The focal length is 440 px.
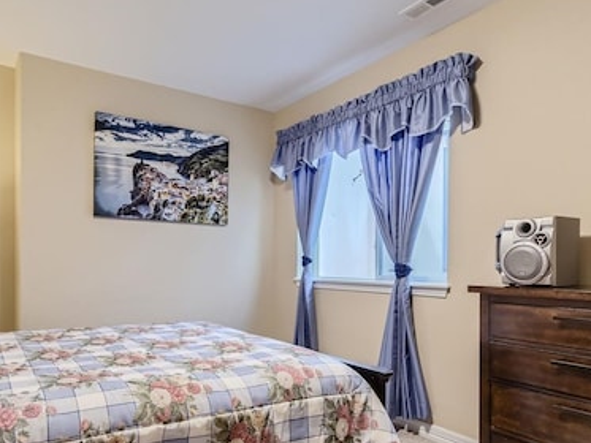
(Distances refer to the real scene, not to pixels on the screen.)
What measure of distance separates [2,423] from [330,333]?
9.09 ft

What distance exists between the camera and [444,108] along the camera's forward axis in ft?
9.38

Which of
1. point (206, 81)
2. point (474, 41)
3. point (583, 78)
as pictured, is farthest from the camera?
point (206, 81)

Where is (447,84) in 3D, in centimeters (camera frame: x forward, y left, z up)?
(286, -88, 80)

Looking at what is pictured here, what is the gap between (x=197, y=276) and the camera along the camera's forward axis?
12.4ft

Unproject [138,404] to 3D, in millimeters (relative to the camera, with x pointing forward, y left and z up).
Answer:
(1288, 493, -574)

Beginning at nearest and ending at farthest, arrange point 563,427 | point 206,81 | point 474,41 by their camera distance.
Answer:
point 563,427
point 474,41
point 206,81

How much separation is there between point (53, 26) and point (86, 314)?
6.52ft

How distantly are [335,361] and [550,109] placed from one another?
172 centimetres

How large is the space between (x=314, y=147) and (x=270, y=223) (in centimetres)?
91

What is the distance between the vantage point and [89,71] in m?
3.31

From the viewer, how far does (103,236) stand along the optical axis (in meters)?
3.30

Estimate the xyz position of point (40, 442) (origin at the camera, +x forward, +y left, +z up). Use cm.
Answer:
(108, 70, -60)

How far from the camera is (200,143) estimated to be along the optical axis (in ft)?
12.6

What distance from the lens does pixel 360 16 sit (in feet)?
9.22

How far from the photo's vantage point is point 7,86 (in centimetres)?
322

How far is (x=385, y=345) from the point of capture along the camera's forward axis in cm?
301

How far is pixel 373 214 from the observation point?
349 centimetres

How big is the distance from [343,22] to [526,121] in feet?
3.93

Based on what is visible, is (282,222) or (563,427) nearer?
(563,427)

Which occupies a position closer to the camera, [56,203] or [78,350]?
[78,350]

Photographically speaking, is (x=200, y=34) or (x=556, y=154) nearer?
(x=556, y=154)

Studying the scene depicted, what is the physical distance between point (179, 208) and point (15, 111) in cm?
144
